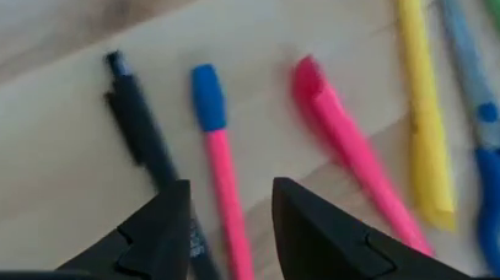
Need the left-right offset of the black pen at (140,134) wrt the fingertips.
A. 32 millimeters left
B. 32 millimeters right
A
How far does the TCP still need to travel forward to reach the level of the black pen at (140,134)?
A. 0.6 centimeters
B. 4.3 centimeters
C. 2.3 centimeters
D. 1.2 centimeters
B
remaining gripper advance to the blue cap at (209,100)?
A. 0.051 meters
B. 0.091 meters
A
